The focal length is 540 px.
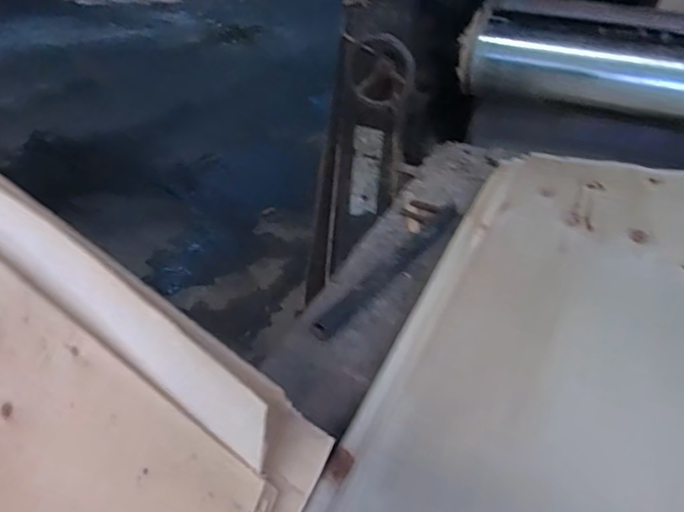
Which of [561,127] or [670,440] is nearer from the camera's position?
[670,440]

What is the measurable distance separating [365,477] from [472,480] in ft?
0.399

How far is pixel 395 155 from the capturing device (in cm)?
129.6

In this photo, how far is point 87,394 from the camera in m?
0.301

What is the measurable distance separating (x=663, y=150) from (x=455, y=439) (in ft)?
3.635

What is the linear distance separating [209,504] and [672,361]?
0.660 m

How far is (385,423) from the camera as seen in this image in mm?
664

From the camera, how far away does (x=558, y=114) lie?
4.654 ft

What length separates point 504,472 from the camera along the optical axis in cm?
61.3

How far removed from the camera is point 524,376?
717mm

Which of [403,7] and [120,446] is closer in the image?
[120,446]

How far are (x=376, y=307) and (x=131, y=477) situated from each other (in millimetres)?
615

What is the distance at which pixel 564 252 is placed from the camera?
3.094ft

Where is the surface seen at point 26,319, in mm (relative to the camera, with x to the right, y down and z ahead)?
(-190, 38, 325)

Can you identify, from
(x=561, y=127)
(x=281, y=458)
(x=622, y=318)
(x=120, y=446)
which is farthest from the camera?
(x=561, y=127)

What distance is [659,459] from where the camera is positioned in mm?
600

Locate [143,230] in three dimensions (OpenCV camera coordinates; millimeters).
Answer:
(-887, -115, 2407)

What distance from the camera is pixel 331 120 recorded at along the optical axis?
55.89 inches

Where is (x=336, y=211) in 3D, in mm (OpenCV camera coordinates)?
(-16, -127, 1542)

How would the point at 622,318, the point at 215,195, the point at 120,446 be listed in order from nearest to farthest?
the point at 120,446
the point at 622,318
the point at 215,195

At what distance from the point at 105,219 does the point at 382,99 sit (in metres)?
1.689

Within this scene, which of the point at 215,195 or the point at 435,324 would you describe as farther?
the point at 215,195

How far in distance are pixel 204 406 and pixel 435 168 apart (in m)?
1.094
